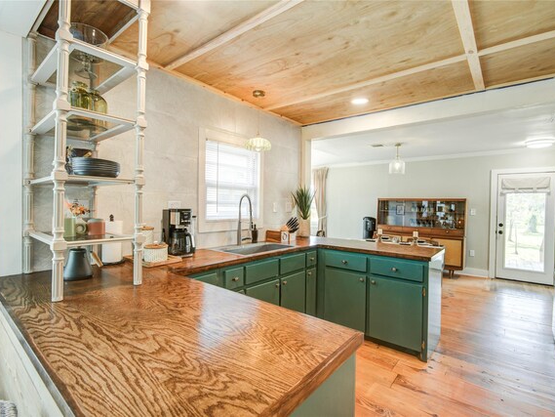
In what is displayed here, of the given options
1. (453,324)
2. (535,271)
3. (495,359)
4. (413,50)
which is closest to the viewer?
(413,50)

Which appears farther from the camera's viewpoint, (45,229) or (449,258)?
(449,258)

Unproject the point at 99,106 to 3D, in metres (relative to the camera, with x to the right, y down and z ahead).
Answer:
(-0.91, -0.52, 1.46)

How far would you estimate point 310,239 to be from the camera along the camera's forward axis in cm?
337

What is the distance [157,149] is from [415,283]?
2.34m

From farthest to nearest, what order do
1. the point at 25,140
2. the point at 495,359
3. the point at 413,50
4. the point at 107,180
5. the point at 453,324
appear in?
the point at 453,324 → the point at 495,359 → the point at 413,50 → the point at 25,140 → the point at 107,180

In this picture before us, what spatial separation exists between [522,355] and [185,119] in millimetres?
3580

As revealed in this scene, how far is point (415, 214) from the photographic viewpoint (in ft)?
20.5

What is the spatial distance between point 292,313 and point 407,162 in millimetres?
6293

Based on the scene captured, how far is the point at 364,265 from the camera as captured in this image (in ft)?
8.74

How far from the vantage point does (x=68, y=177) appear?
114cm

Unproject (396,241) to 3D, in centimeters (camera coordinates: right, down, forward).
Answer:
(148, 42, 366)

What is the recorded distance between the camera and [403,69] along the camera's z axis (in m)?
2.29

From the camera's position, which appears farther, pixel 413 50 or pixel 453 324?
pixel 453 324

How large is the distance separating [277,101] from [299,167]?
108 cm

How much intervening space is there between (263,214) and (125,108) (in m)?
1.74

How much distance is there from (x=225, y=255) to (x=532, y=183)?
19.1 feet

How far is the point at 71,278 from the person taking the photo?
1381mm

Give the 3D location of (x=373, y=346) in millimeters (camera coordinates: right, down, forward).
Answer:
(872, 1260, 2671)

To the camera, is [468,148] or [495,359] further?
[468,148]

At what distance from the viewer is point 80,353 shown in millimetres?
739

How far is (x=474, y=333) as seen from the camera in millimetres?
3028

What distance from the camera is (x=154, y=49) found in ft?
6.48
